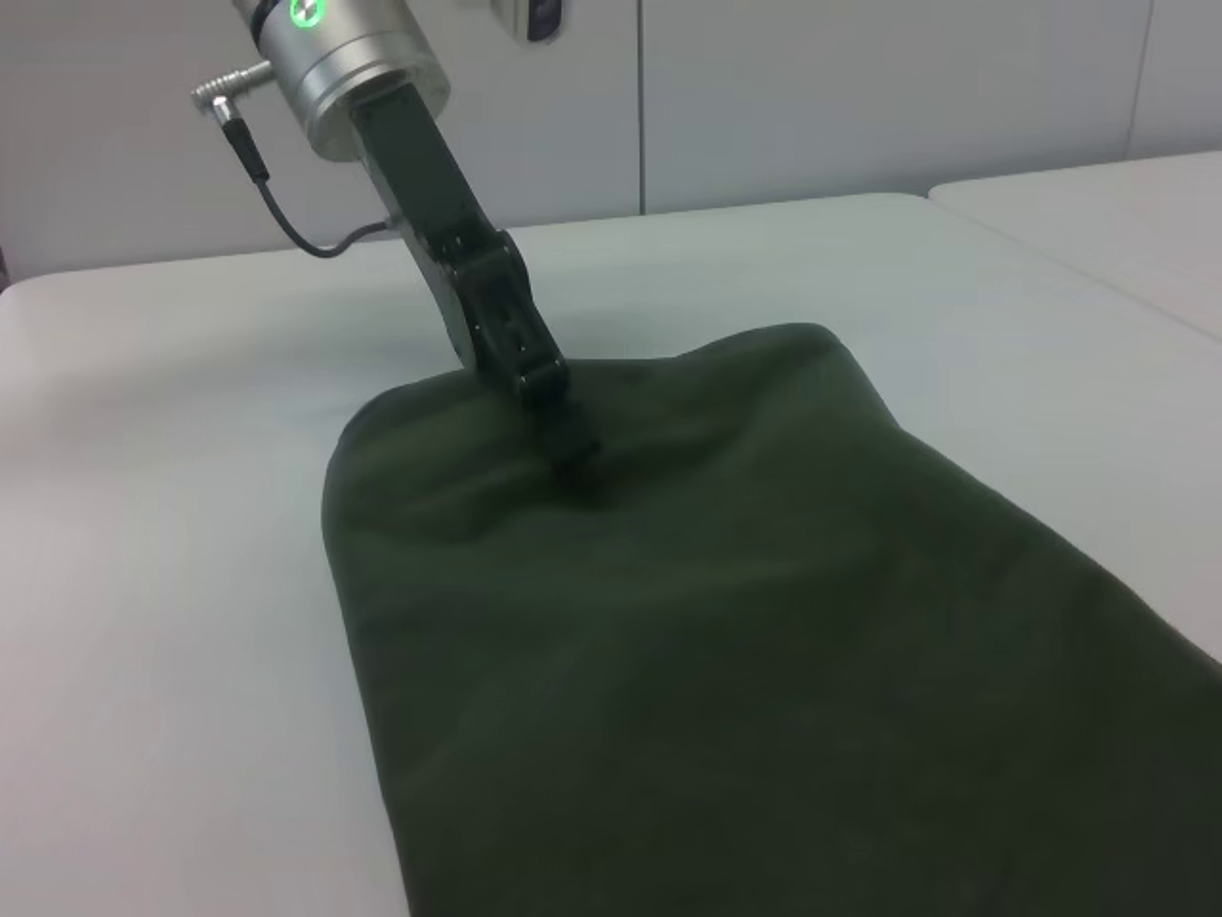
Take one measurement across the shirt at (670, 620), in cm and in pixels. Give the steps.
Actual size ≈ 25.8 cm
Opposite edges: (344, 620), (1161, 620)
Apparent size = 1161 - 344 = 817 px
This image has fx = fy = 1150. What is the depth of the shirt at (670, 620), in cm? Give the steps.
Distance = focal length × actual size / apparent size = 1150 × 25.8 / 817 = 36.3 cm
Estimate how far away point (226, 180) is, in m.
0.743
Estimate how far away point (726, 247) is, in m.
0.746
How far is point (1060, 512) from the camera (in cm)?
43.3
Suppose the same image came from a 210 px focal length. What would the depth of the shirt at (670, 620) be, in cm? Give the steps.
Distance = focal length × actual size / apparent size = 210 × 25.8 / 817 = 6.6 cm
